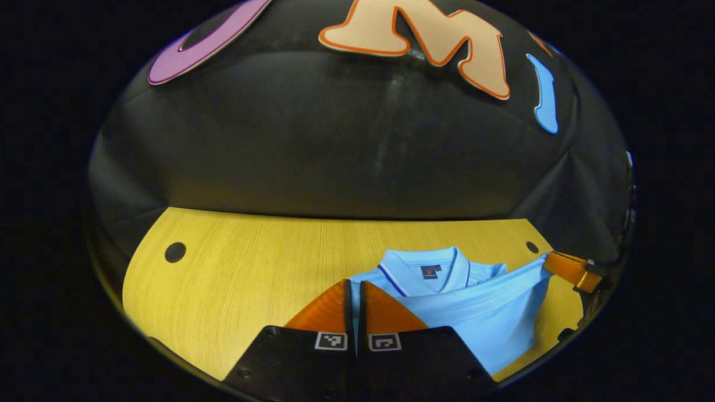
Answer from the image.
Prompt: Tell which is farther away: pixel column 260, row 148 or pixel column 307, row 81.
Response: Pixel column 260, row 148.

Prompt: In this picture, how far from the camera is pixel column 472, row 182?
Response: Roughly 311 mm.

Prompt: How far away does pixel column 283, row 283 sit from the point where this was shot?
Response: Roughly 215 mm.

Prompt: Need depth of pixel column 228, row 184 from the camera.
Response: Roughly 253 mm.

